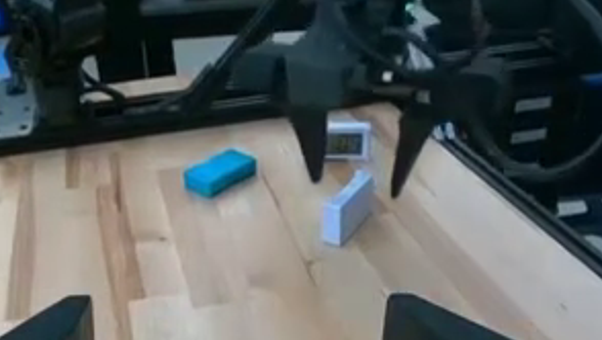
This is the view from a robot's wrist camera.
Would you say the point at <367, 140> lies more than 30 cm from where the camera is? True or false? True.
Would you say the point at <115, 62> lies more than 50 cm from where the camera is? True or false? True.
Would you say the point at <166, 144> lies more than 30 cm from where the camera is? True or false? True.
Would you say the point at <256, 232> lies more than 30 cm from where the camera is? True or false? True.
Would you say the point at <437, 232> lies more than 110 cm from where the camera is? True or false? False.
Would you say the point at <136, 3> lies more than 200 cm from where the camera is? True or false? False.
